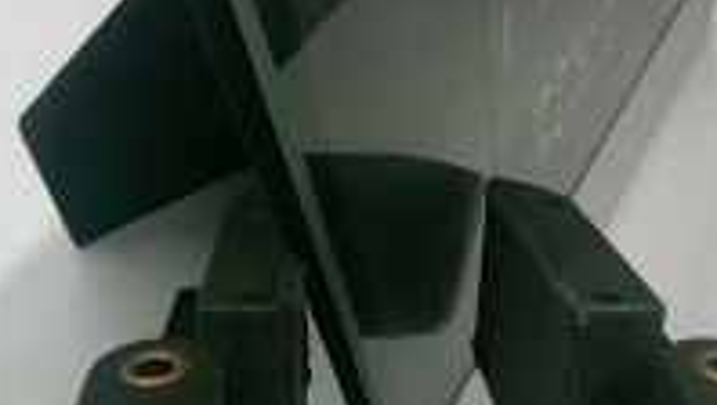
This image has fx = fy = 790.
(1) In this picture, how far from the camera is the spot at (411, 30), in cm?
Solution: 8.0
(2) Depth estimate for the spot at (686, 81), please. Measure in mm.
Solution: 200
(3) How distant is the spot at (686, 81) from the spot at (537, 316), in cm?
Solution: 13.7
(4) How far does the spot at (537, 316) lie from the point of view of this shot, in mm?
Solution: 86
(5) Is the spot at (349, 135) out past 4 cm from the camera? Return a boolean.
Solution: true
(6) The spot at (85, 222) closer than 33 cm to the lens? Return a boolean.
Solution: true
